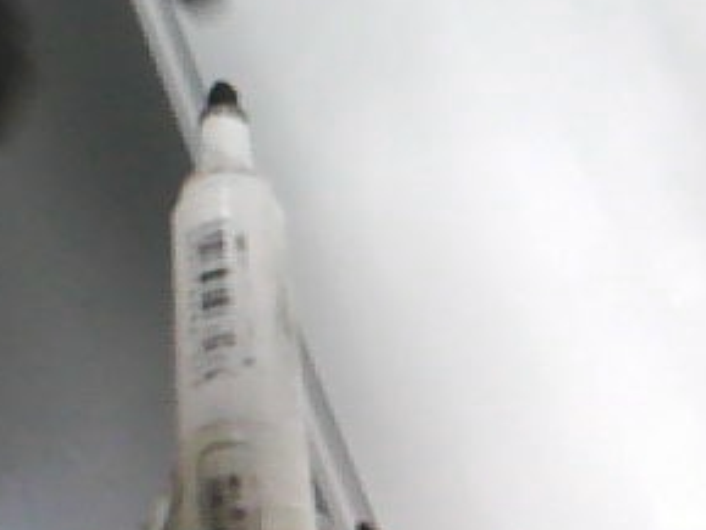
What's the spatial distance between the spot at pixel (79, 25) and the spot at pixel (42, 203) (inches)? about 6.4 inches
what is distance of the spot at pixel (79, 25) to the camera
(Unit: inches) about 42.6 inches
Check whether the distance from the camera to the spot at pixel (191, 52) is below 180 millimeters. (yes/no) no
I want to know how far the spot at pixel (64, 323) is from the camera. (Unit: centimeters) about 105.8 centimeters
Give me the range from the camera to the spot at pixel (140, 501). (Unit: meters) about 1.032 meters
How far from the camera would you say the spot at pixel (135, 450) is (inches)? about 41.0 inches
